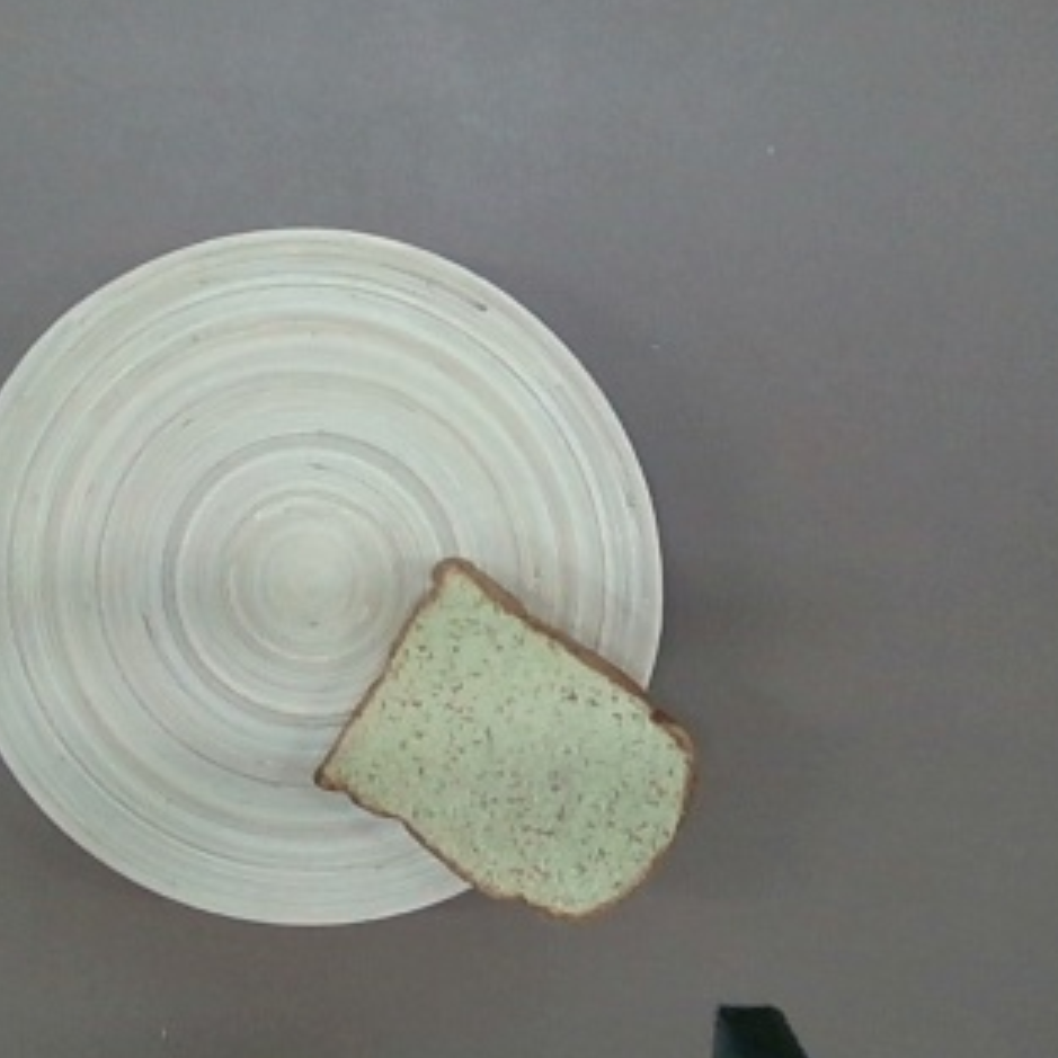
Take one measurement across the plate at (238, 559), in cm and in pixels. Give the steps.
Physical size ~ 30.1 cm
Opposite edges: (62, 827), (522, 309)
Size in pixels = sqrt((522 - 62)**2 + (827 - 309)**2) = 693 px
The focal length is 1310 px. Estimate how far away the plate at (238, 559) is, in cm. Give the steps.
Distance from the camera = focal length * physical size / size in pixels = 1310 * 30.1 / 693 = 56.9 cm
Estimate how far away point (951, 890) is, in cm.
61.5
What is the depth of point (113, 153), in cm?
55.5
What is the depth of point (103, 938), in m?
0.621
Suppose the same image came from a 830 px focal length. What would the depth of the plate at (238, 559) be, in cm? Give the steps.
Distance from the camera = focal length * physical size / size in pixels = 830 * 30.1 / 693 = 36.1 cm
